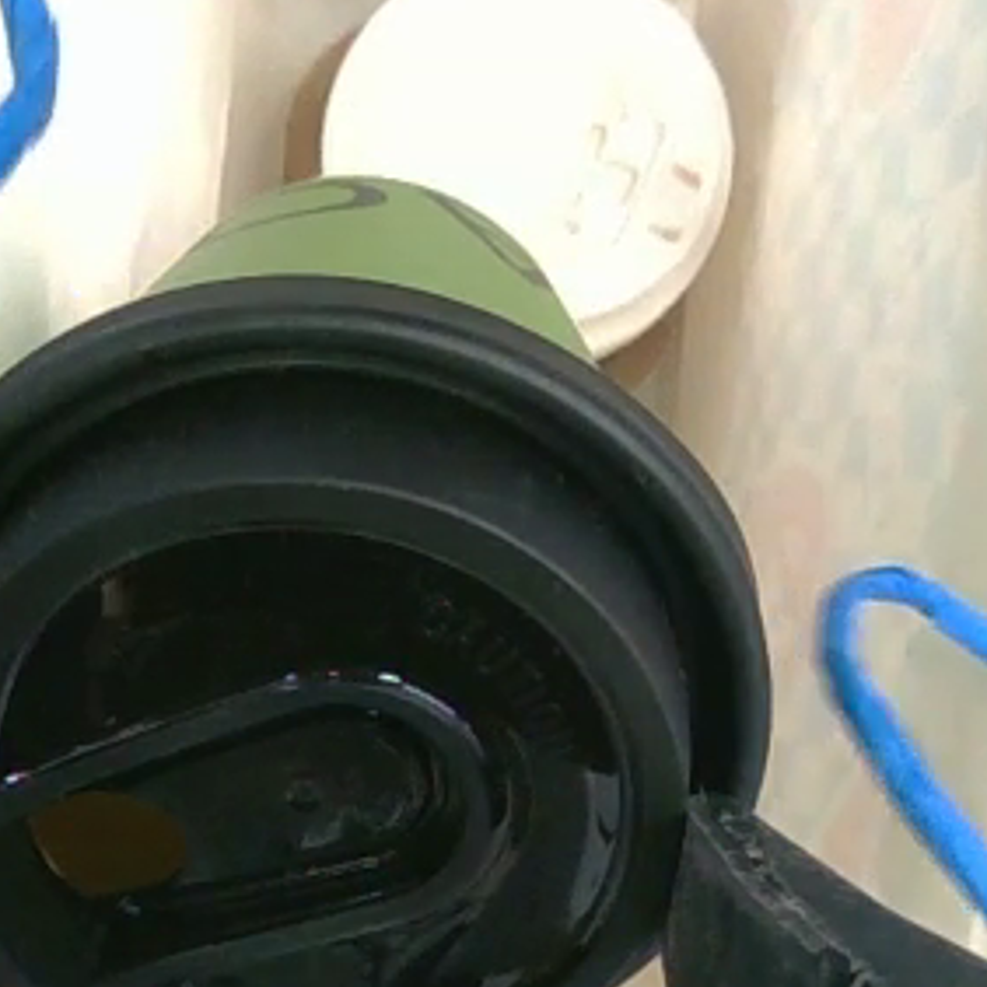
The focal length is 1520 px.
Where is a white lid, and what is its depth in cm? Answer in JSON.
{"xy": [530, 85], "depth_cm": 31.7}
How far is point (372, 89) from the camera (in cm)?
31.8
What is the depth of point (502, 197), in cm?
31.9
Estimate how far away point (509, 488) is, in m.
0.13
